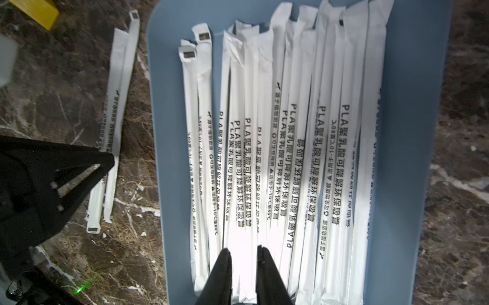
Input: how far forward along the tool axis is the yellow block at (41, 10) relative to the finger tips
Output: 18.7 cm
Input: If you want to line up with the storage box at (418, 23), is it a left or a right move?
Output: right
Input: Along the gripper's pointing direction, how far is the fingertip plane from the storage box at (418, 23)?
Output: 6.4 cm
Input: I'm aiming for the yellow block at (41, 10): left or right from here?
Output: left
